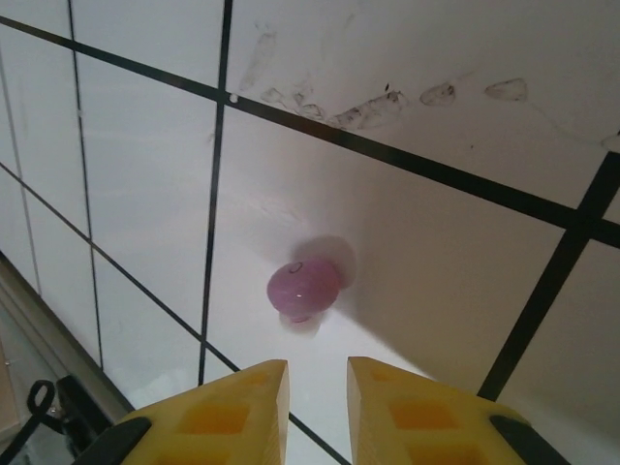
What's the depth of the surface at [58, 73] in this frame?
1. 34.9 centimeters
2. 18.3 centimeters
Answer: 2
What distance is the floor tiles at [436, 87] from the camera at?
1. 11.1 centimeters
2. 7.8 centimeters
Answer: 2
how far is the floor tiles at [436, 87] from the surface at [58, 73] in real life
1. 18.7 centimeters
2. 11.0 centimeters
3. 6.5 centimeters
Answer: 1
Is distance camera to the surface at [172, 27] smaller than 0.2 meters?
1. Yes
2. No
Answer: 1
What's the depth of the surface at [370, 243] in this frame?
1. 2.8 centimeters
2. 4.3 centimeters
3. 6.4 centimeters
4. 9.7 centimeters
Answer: 4
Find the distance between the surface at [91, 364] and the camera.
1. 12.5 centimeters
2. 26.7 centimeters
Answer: 2
